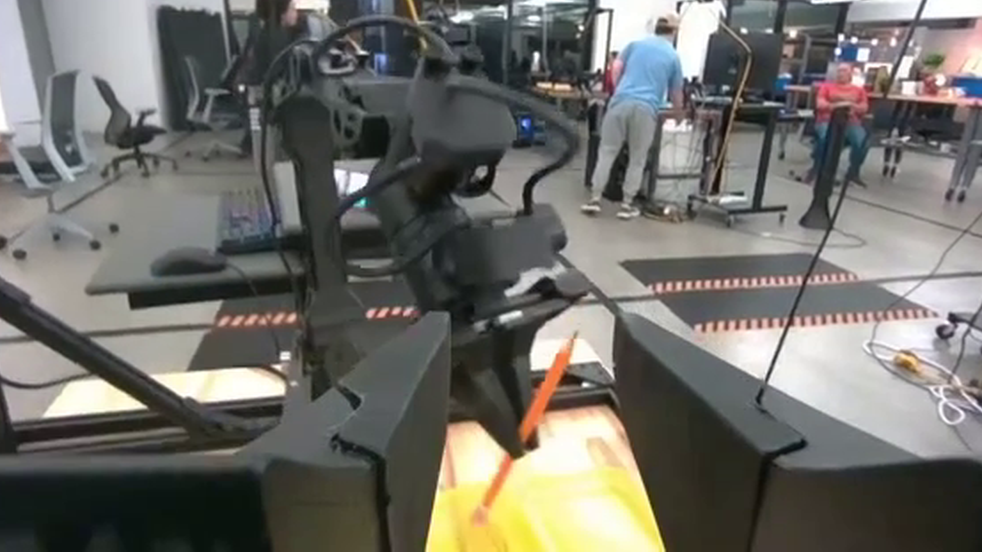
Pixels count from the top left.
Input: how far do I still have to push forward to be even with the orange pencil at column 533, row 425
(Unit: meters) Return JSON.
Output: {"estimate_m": 0.193}
